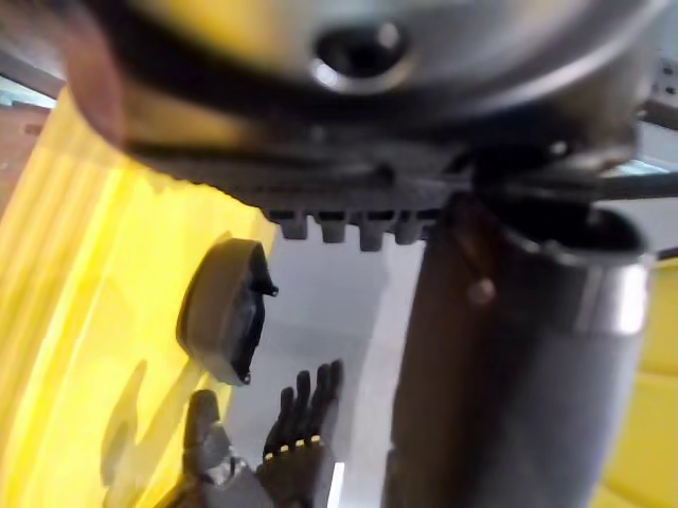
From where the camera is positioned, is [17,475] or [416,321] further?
[17,475]

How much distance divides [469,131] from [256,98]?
0.03 meters

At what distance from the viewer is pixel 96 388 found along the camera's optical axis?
19.9 cm

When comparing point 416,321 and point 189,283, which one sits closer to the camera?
point 416,321

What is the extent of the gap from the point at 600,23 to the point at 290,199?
5.7cm

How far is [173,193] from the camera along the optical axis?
0.23m

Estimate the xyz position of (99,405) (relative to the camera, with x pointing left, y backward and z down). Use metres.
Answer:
(0.165, -0.206, 0.088)

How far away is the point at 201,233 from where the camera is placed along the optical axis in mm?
294

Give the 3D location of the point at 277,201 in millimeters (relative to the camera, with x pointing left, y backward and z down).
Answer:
(18, -74, -16)

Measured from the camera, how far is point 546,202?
5.1 centimetres

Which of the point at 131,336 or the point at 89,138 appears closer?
the point at 89,138

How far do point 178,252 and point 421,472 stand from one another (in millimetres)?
253

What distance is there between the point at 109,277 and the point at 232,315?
116 millimetres

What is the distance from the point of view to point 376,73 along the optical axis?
0.140 ft

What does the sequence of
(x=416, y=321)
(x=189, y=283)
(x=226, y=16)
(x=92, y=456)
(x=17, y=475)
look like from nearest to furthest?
(x=226, y=16) < (x=416, y=321) < (x=17, y=475) < (x=92, y=456) < (x=189, y=283)

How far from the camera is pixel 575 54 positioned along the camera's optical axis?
0.130 ft

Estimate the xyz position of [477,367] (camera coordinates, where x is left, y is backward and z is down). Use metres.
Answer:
(-0.019, -0.050, 0.015)

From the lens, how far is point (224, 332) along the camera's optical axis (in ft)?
0.93

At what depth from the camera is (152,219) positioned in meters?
0.21

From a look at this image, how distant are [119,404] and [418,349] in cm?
25.6

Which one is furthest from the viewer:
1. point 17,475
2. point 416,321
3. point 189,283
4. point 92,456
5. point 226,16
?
point 189,283

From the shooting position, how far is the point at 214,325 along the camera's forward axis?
0.28m

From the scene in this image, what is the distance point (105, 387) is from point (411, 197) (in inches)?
9.55
